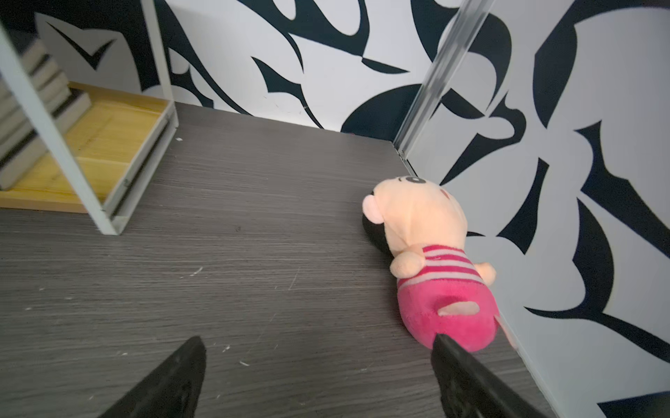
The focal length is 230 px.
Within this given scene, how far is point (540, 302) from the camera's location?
0.299m

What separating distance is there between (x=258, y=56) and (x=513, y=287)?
1.761 ft

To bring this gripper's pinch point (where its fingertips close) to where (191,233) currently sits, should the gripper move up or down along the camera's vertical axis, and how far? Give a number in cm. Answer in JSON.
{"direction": "up", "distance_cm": 2.9}

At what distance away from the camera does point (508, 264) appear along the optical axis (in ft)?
1.111

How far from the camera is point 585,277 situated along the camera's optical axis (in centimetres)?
26.1

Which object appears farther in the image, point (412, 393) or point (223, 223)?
point (223, 223)

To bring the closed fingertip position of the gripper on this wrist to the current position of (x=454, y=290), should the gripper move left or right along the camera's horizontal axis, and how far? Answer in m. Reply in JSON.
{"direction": "right", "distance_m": 0.117}

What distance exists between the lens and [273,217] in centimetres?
29.1

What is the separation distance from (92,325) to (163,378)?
0.532ft

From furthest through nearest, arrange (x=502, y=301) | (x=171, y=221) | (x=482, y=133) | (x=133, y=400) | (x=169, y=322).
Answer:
(x=482, y=133), (x=502, y=301), (x=171, y=221), (x=169, y=322), (x=133, y=400)

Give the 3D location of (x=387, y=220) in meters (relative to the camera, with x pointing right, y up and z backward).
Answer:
(0.072, -0.009, -0.254)

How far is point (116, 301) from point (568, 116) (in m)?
0.506

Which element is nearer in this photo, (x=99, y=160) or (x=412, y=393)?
(x=412, y=393)

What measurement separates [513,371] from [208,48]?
593 millimetres

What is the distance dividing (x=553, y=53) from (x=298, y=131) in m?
0.381

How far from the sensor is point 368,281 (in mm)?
265

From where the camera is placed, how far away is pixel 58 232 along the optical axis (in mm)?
213

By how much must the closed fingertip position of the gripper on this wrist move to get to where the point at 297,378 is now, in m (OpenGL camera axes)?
(-0.017, -0.074, -0.092)

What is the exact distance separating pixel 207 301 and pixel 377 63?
1.572 feet

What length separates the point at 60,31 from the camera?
1.164 feet

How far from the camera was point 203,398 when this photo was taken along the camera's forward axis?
0.540 feet

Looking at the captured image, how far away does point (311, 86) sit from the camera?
472 mm

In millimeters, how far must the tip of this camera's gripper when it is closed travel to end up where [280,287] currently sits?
145

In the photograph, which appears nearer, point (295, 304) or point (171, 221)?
point (295, 304)

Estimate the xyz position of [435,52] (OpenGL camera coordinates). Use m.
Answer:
(0.229, 0.296, -0.465)

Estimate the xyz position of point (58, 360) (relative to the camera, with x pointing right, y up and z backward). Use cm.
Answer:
(-17.7, -9.4, -15.9)

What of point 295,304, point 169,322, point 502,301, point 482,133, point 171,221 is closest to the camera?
point 169,322
